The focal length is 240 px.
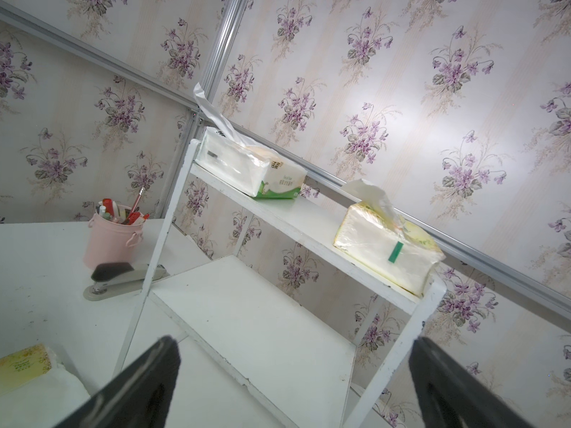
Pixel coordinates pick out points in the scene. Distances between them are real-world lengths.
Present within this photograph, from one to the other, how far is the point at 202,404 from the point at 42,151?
64.0 centimetres

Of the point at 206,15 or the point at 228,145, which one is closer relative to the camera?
the point at 228,145

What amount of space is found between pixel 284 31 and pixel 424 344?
32.07 inches

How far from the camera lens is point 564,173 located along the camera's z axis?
0.430 m

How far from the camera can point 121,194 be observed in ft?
2.527

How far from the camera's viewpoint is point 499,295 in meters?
0.471

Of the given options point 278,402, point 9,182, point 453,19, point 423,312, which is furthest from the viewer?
point 9,182

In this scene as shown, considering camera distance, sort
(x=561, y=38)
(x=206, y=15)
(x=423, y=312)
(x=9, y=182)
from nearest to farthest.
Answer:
(x=423, y=312) → (x=561, y=38) → (x=9, y=182) → (x=206, y=15)

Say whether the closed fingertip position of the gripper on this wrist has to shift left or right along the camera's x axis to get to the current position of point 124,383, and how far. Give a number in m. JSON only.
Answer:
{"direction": "left", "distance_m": 0.051}

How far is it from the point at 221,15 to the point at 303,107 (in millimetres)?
384

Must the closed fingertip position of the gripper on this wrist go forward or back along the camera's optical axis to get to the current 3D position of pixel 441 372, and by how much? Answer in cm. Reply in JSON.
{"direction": "back", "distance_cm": 2.0}

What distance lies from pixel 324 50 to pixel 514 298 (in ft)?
2.254

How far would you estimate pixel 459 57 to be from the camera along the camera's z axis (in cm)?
50.9

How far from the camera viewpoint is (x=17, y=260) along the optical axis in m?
0.470

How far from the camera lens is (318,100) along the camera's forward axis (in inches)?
25.64

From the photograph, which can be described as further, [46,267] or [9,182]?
[9,182]

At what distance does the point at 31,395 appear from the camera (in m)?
0.279

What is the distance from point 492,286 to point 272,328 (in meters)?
0.451

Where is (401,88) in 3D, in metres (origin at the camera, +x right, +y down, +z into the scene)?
(0.276, -0.277, 0.561)

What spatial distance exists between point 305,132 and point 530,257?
1.797 feet

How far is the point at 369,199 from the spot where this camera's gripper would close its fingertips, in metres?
0.174

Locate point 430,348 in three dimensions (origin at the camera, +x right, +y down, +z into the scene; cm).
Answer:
(5.1, 4.4, 8.3)

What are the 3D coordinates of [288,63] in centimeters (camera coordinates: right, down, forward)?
(0.9, -40.4, 68.9)

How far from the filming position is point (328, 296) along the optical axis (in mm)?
647

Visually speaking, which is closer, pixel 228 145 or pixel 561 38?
pixel 228 145

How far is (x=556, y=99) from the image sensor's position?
1.432 ft

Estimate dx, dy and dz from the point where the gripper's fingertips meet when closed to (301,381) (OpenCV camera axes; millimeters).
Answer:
(18, 147, 210)
